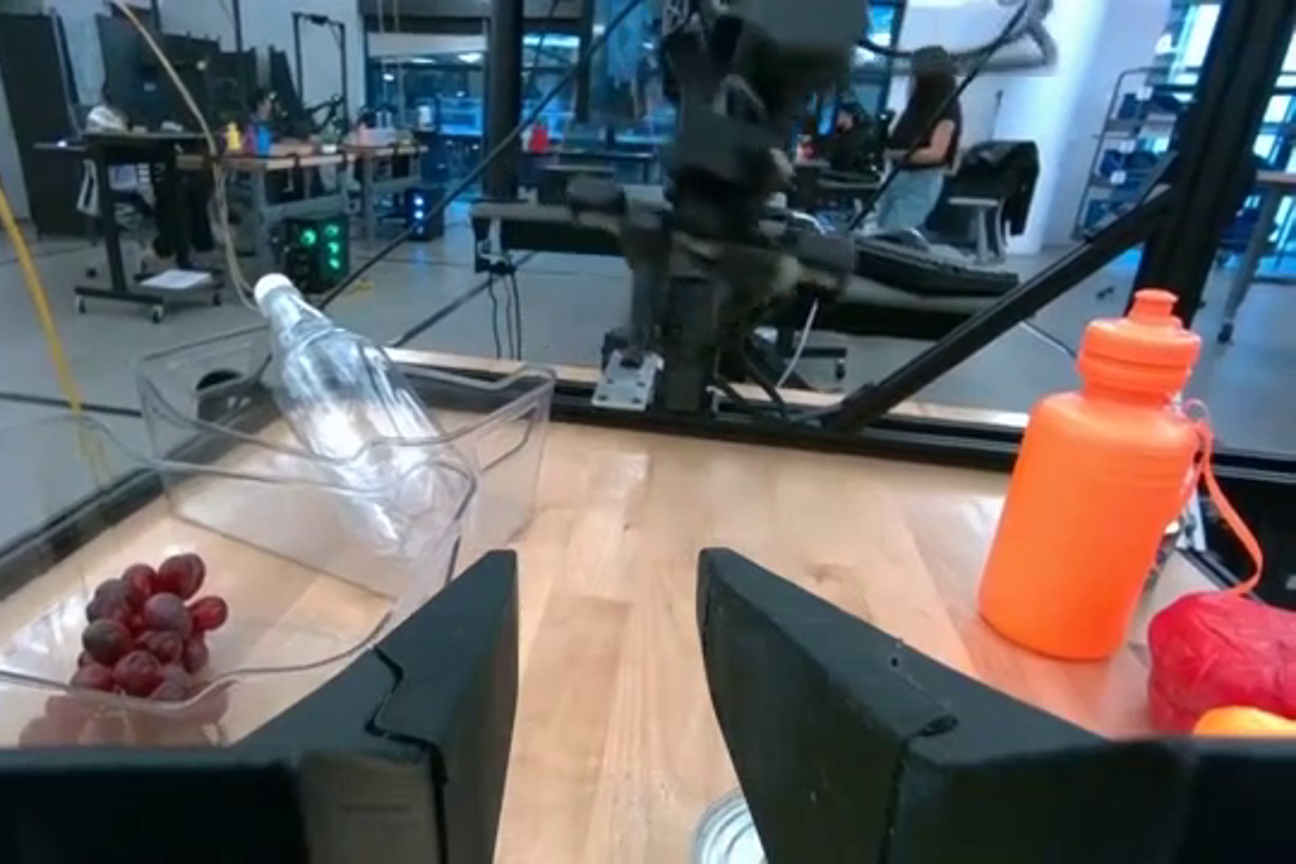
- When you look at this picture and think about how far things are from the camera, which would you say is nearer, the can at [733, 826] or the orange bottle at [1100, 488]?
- The can
